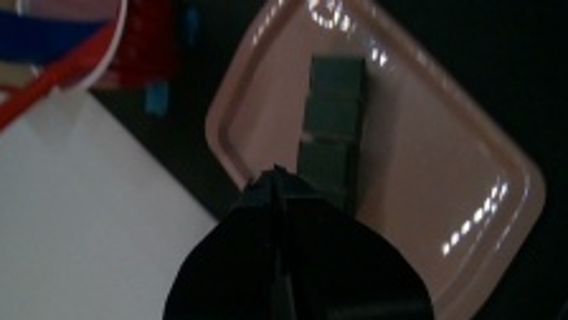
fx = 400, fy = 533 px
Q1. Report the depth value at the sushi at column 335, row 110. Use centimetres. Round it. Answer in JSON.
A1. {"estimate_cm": 26}

